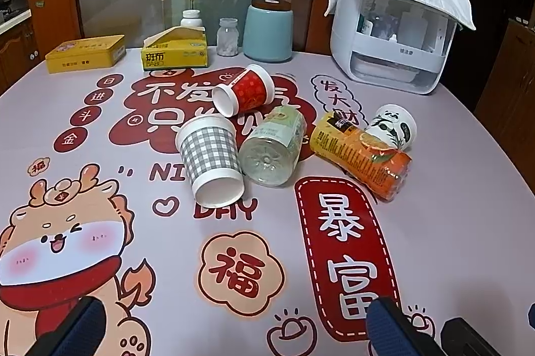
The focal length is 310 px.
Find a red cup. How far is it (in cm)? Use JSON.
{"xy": [249, 90], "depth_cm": 43.3}
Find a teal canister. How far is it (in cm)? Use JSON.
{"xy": [269, 19], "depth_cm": 54.9}
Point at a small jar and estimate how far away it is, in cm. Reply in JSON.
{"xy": [227, 33], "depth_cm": 60.3}
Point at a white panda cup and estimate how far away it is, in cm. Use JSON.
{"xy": [392, 124], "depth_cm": 37.6}
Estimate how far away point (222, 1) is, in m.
0.637
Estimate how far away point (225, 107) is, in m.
0.455
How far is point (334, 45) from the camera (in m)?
0.601
